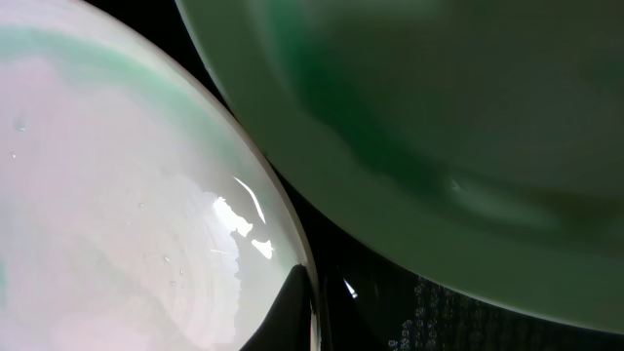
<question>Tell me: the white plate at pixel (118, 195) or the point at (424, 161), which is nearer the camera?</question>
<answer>the point at (424, 161)</answer>
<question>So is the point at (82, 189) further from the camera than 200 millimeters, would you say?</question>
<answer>no</answer>
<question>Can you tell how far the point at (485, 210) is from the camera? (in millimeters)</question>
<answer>83 millimeters</answer>
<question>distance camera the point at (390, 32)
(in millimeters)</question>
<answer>78 millimeters</answer>
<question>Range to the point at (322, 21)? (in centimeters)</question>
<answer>7.9 centimeters</answer>
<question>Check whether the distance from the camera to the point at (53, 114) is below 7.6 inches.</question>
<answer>yes</answer>
